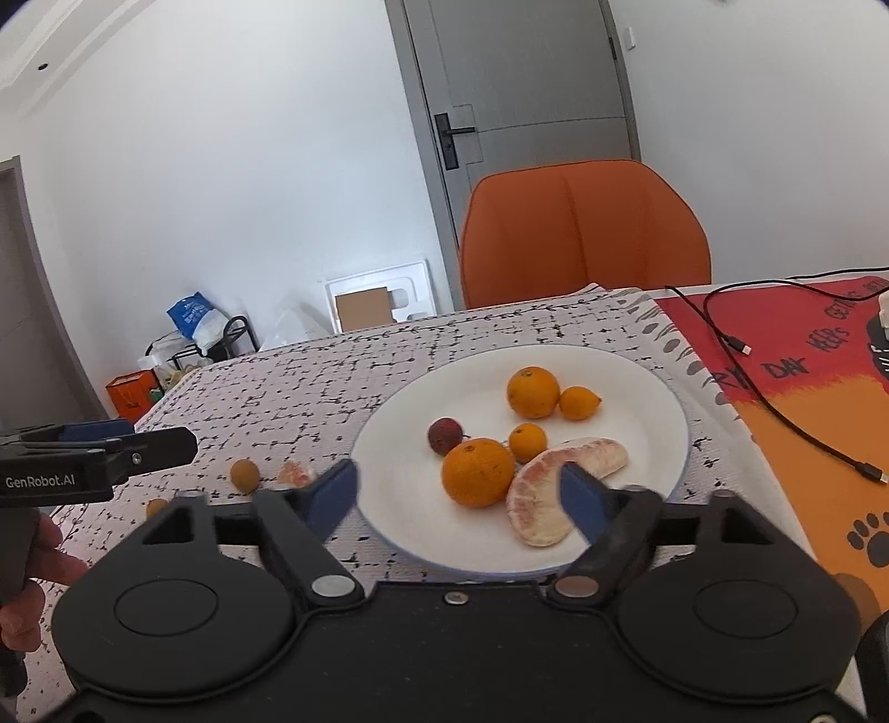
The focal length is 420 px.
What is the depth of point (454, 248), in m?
1.67
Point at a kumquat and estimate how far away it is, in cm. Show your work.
Location: (579, 402)
Endpoints: (580, 386), (580, 420)
Size in the image = 420 - 386 = 34 px
True size ~ 2.3 cm
Distance from the camera = focal length * true size / size in the image = 420 * 2.3 / 34 = 28.4 cm
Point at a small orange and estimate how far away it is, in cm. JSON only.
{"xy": [528, 442], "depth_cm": 24.9}
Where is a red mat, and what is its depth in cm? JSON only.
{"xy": [789, 356], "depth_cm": 29.8}
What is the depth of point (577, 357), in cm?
30.3
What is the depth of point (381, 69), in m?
1.32
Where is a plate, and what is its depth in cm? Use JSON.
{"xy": [656, 401], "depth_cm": 23.9}
